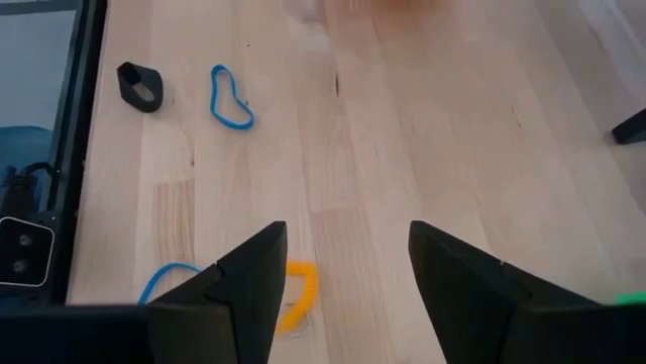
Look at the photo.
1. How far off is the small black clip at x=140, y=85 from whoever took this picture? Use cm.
30 centimeters
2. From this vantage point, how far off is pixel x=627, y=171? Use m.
0.29 meters
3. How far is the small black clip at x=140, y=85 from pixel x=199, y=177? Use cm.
10 centimeters
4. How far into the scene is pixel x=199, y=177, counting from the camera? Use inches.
11 inches
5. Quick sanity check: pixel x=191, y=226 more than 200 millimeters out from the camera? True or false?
true
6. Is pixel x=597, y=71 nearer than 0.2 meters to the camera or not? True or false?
false
